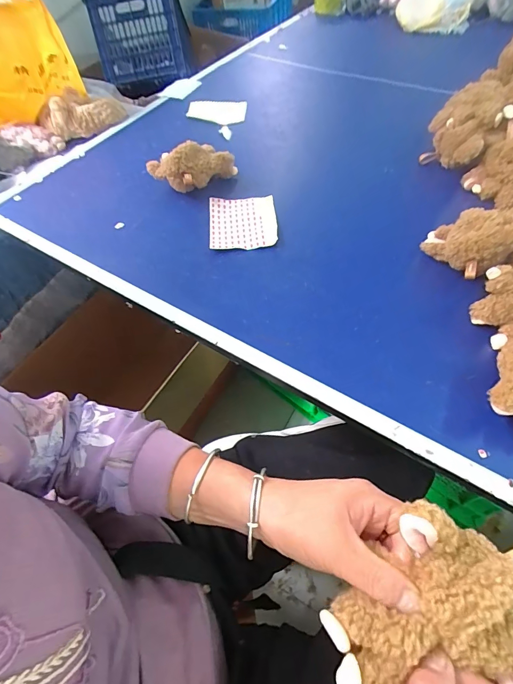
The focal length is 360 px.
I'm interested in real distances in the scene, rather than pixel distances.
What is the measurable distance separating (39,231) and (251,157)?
370 millimetres

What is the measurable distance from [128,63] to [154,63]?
0.101 m

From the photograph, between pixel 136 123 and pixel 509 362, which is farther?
pixel 136 123

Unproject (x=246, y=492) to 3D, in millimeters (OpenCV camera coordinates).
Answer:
(-8, 115, 272)

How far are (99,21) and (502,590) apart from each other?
1.660 metres

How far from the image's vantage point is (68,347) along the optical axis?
0.767m

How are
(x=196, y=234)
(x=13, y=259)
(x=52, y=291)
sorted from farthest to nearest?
(x=52, y=291)
(x=13, y=259)
(x=196, y=234)

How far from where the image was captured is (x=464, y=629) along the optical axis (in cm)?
20.0

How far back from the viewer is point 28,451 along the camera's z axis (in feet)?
0.931

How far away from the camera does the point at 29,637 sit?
0.195m

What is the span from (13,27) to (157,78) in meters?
0.843

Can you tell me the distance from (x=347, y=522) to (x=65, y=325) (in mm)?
714

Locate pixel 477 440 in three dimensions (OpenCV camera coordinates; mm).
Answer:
(212, 95, 343)

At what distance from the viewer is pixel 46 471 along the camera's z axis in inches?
12.39

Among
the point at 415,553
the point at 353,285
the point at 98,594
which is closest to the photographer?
the point at 415,553

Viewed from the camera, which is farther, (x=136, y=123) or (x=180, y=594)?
(x=136, y=123)

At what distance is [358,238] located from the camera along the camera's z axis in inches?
21.58

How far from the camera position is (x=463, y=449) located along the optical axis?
0.340 m

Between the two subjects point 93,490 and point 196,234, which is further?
point 196,234

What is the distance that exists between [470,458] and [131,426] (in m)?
0.317

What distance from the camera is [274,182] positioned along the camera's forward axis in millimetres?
607

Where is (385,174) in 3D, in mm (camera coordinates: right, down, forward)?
(215, -278, 594)

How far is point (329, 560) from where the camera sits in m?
0.231
